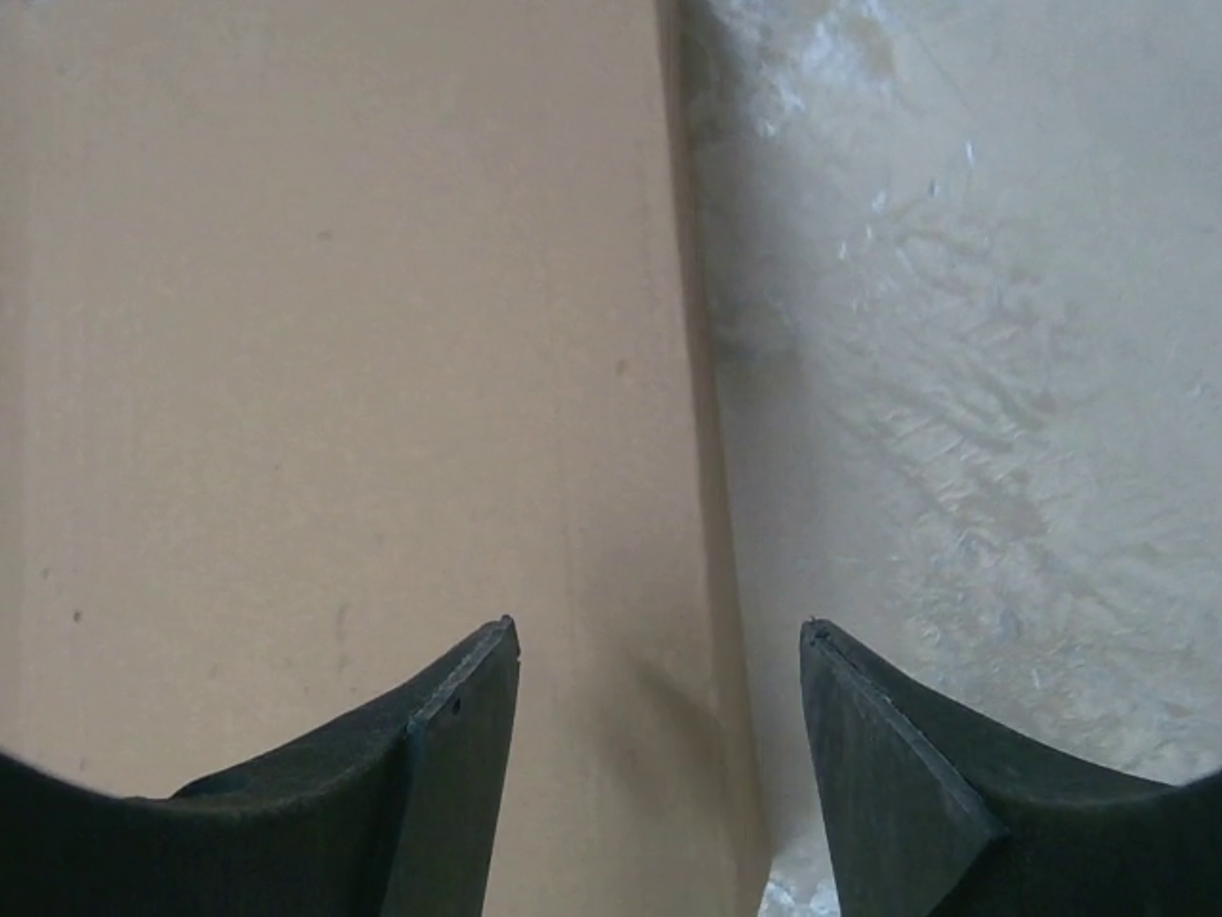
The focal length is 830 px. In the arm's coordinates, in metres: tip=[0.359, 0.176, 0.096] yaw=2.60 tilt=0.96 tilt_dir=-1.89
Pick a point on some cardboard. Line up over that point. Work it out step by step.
Cardboard: pixel (308, 377)
Where the gripper would land: (689, 611)
Offset right in the picture ≈ -0.098 m
Offset up in the picture ≈ 0.056 m
Picture right, in the arm's axes = (cos(yaw), sin(yaw)) = (cos(2.60), sin(2.60)) = (-0.857, 0.516)
Picture up, in the arm's axes = (-sin(yaw), cos(yaw)) = (-0.516, -0.857)
Move = offset right × picture right + offset up × picture up = -0.098 × (-0.857, 0.516) + 0.056 × (-0.516, -0.857) = (0.055, -0.099) m
Goal = tip + move = (0.359, 0.176) + (0.055, -0.099) = (0.414, 0.077) m
Distance to move = √(0.055² + (-0.099)²) = 0.113 m
Lined up before moving (within 0.02 m)? 0.113 ≥ 0.02, so no
